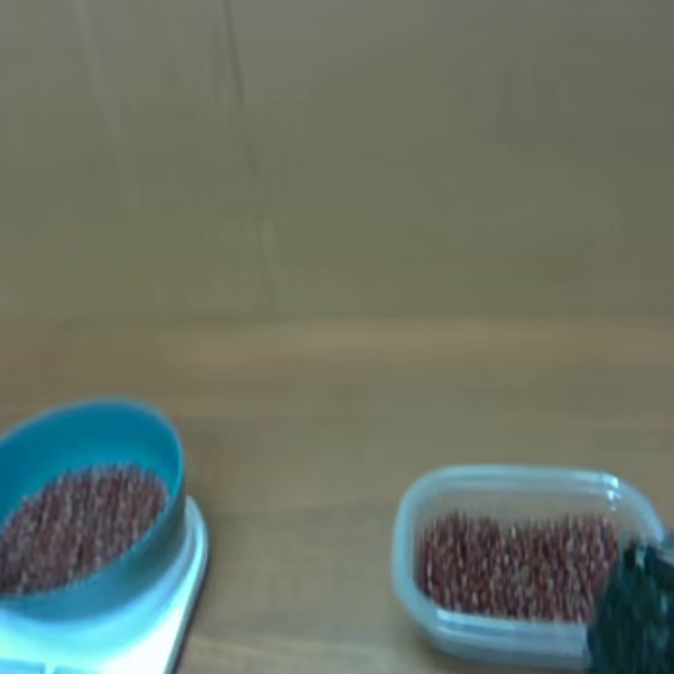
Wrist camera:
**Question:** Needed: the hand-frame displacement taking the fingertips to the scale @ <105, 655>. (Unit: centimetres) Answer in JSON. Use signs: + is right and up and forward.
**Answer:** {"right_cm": -13.2, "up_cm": -28.3, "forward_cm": 21.5}

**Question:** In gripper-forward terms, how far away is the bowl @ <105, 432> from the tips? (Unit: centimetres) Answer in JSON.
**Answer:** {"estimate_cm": 34.8}

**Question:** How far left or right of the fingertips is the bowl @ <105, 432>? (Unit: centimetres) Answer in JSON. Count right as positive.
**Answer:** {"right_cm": -15.9}

